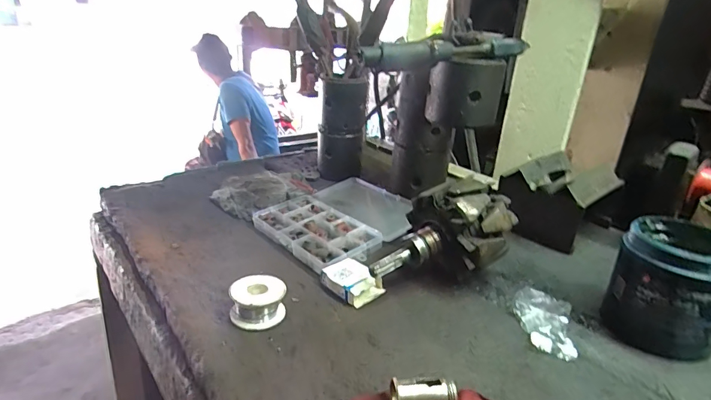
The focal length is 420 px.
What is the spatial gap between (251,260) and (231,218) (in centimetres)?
10.2

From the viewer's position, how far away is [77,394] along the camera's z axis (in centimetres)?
129.3

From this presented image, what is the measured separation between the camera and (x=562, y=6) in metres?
0.714

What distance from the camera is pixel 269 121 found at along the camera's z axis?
225.8 centimetres

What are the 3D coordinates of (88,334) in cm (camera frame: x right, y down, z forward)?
(-99.8, 50.3, 156.0)

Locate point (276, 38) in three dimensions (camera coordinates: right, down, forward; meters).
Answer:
(-0.462, -0.943, 2.427)

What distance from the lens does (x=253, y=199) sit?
63.7cm

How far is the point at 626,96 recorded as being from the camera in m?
0.935

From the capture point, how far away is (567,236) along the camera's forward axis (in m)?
0.537

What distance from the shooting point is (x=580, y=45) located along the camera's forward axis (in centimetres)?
70.2

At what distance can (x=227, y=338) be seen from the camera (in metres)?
0.379

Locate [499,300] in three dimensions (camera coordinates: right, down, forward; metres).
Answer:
(0.154, 0.108, 0.447)

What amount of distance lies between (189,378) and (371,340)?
0.537ft

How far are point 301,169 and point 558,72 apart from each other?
19.34 inches

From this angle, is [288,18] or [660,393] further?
[288,18]

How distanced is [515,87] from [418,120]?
0.337 metres

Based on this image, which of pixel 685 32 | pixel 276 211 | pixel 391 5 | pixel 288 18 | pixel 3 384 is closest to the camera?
pixel 276 211

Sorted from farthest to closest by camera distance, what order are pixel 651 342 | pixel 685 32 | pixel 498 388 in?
pixel 685 32 > pixel 651 342 > pixel 498 388

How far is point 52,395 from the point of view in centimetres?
128.8

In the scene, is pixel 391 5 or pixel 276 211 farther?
pixel 391 5

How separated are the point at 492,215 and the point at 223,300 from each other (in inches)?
11.68

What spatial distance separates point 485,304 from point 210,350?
273 millimetres

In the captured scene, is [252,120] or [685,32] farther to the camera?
[252,120]
